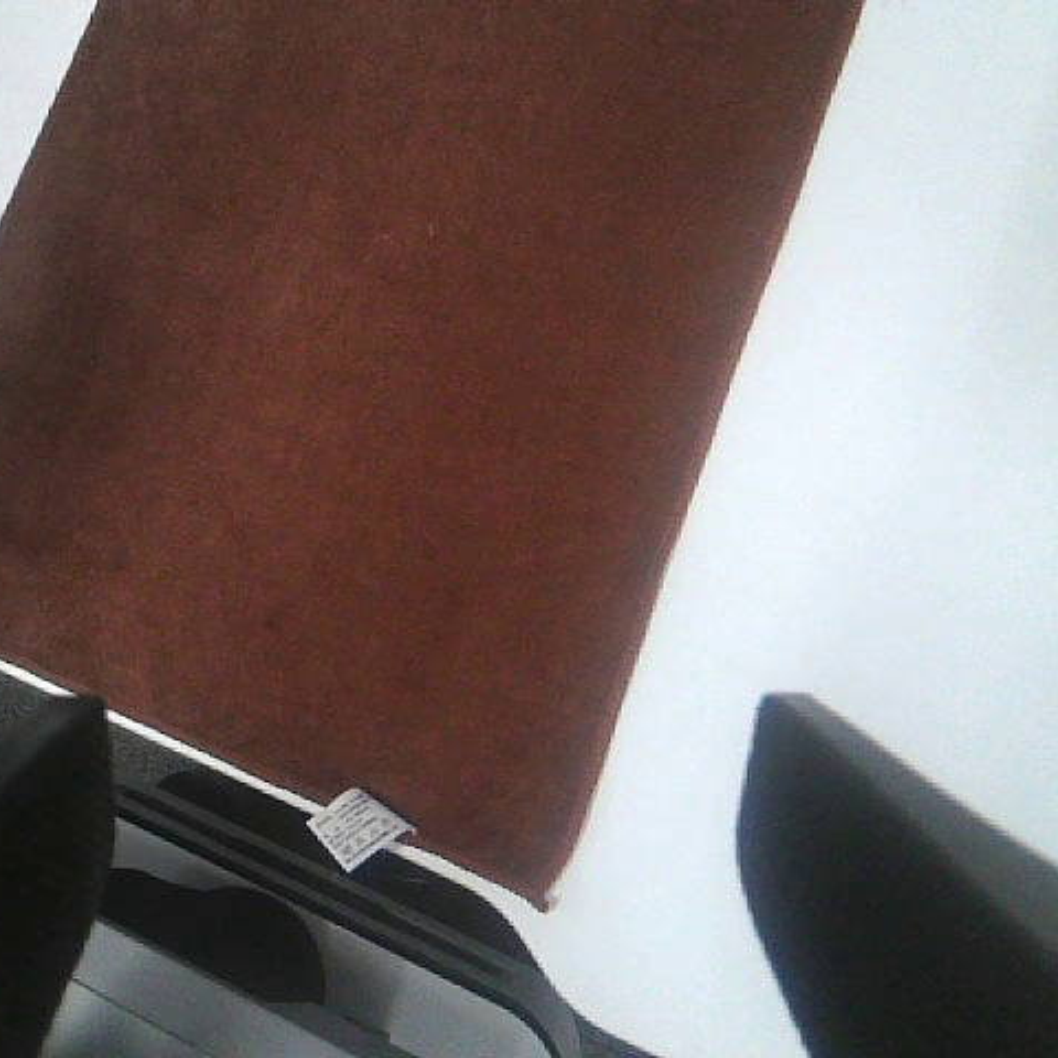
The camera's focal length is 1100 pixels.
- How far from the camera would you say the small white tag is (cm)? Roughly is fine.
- The depth is 42 centimetres.
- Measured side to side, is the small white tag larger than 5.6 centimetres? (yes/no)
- No
